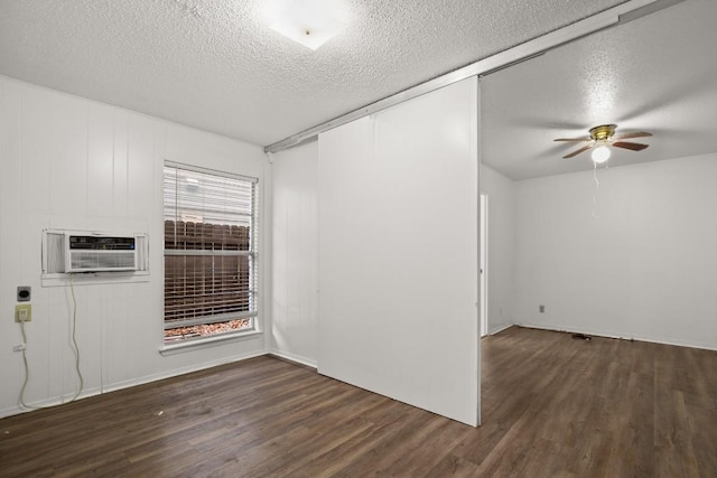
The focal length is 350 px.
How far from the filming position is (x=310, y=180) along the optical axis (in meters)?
4.07

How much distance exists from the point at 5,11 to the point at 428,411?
3.85 metres

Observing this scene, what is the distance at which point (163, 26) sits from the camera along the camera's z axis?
2.17 meters

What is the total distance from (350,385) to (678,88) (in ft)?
12.8

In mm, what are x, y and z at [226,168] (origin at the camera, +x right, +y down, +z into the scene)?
(-1580, -847, 4172)

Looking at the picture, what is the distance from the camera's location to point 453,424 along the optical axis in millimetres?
2578

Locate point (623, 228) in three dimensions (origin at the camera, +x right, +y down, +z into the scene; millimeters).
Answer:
(4133, -157, 5422)

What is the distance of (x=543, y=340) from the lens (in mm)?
5184

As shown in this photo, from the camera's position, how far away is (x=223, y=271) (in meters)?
4.21

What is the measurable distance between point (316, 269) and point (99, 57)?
260cm

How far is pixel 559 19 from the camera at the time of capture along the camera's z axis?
6.93ft

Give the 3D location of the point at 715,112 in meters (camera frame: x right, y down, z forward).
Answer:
(3.52, -1.25, 3.43)

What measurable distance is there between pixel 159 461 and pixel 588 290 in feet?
20.2

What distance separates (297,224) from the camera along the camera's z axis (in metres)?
4.23

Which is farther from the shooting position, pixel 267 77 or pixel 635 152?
pixel 635 152

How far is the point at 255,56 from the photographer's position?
2484 mm

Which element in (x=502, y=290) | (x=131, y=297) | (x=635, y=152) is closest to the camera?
(x=131, y=297)

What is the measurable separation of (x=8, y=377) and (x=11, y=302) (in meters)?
0.59

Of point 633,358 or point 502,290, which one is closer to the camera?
point 633,358

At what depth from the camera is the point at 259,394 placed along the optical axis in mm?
3148

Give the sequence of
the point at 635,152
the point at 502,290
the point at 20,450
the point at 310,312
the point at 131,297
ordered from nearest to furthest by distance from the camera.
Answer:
1. the point at 20,450
2. the point at 131,297
3. the point at 310,312
4. the point at 635,152
5. the point at 502,290

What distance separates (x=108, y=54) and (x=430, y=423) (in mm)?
3558
